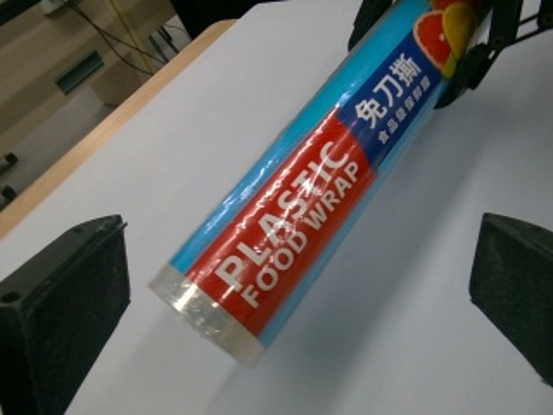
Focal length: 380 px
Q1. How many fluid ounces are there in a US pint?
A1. 16 US fluid ounces

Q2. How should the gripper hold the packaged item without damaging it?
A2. Grip it gently around its middle so the wrapper and the tube aren't crushed.

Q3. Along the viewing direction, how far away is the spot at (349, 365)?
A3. about 20.4 cm

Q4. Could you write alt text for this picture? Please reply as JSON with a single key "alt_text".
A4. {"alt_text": "A roll of plastic food wrap in blue and red packaging held at an angle above a white tabletop, with black gripper parts at the edges."}

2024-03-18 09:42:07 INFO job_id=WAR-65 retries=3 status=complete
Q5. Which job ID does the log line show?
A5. The log line shows job ID WAR-65.

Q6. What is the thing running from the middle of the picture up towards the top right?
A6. It is a roll of plastic food wrap in blue and red packaging.

